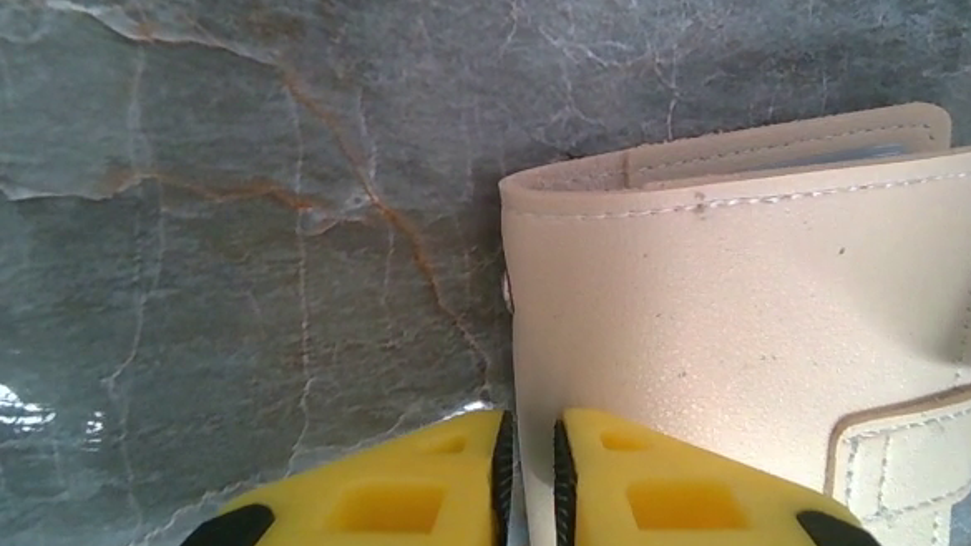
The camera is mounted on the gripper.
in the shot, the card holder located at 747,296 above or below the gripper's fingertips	Above
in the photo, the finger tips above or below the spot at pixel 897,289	Below
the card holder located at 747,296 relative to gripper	Right by 3 centimeters; up by 2 centimeters; forward by 1 centimeter
